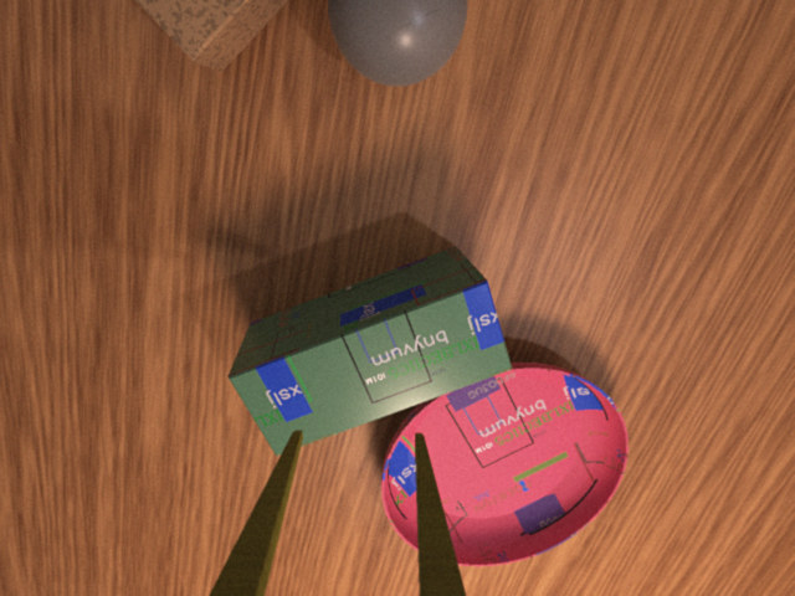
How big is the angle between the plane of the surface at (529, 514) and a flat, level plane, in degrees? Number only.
31
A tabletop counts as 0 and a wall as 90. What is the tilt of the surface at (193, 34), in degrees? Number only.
0
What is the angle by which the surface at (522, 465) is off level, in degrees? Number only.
0
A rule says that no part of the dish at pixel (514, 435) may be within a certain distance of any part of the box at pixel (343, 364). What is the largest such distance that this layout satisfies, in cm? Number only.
1.7
